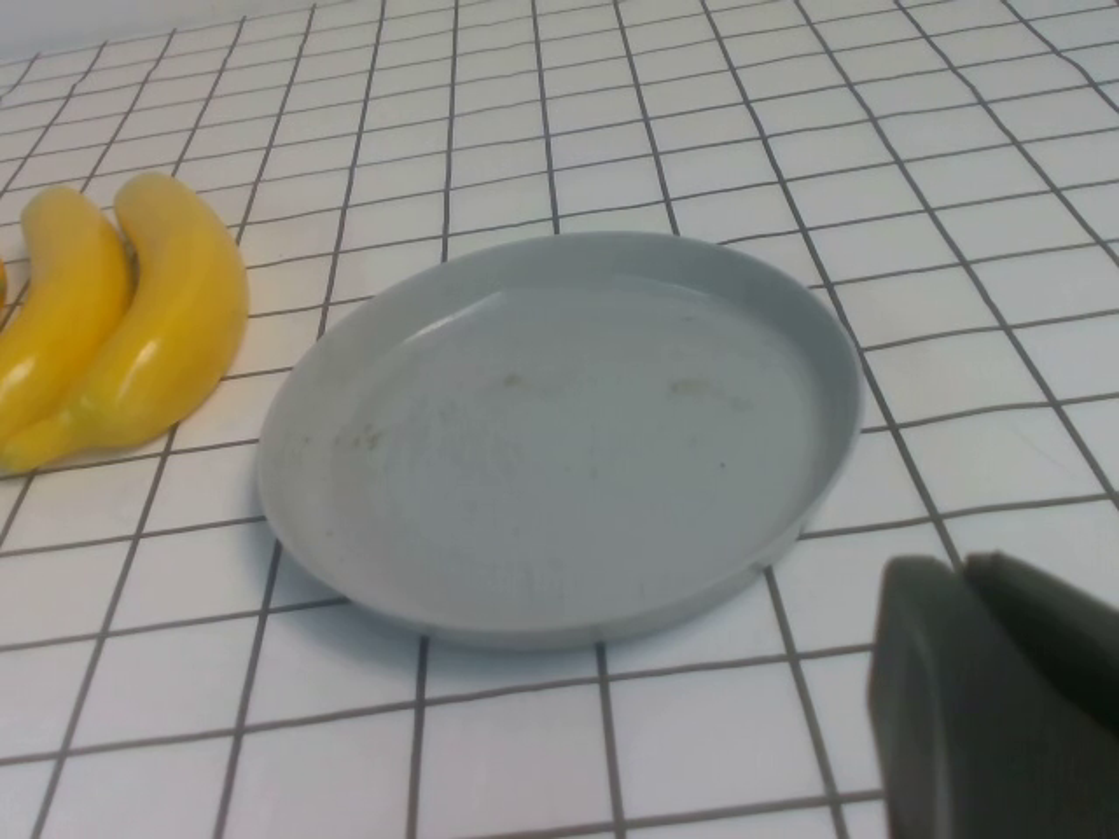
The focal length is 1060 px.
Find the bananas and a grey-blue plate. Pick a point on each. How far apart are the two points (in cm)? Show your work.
Bananas: pixel (123, 315), depth: about 41.6 cm
Grey-blue plate: pixel (560, 430), depth: about 35.6 cm
Difference in the image plane: about 17.6 cm
Depth difference = 41.6 - 35.6 = 6.0 cm
Total distance = sqrt(difference in the image plane^2 + depth difference^2) = sqrt(17.6^2 + 6.0^2) = 18.6 cm
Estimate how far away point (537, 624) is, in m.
0.276
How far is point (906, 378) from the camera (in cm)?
35.0
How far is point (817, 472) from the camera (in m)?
0.316
